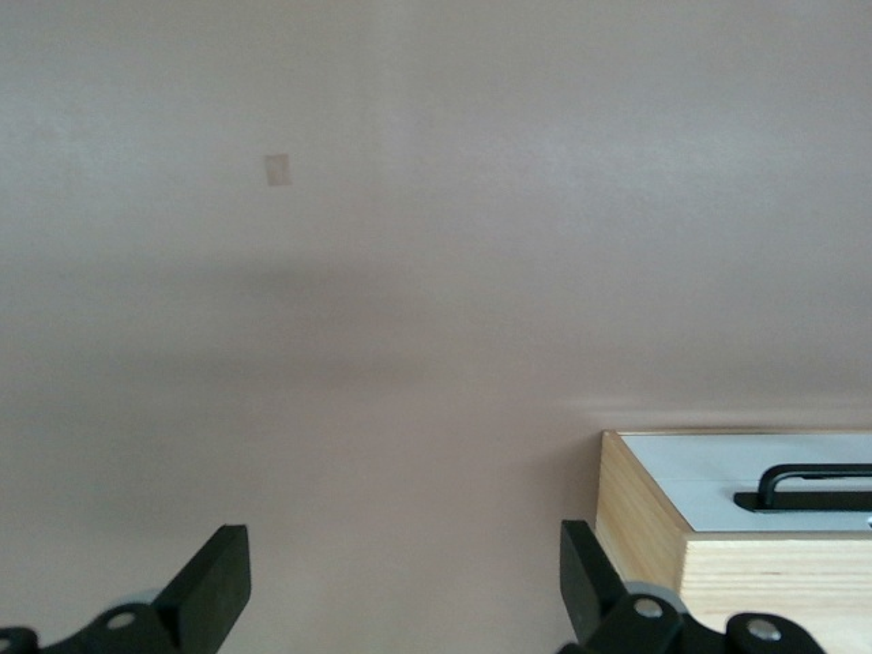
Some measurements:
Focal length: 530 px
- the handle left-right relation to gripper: Right
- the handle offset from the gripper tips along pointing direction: 254 millimetres
